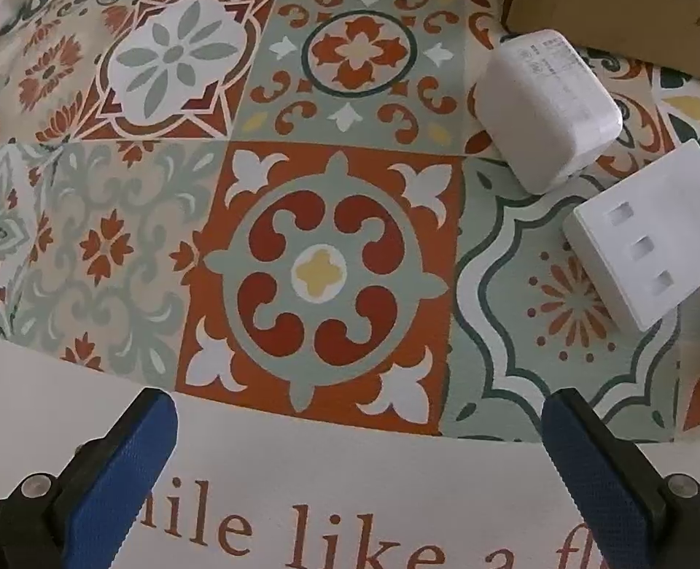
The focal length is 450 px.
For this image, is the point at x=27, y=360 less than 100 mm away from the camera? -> no
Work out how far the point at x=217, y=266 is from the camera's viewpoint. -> 160 mm
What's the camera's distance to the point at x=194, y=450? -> 146 mm
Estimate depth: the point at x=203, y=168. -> 170 mm
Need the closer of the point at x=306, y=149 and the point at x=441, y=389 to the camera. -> the point at x=441, y=389
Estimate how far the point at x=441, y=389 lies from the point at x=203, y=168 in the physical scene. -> 123 mm
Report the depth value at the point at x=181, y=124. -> 177 mm
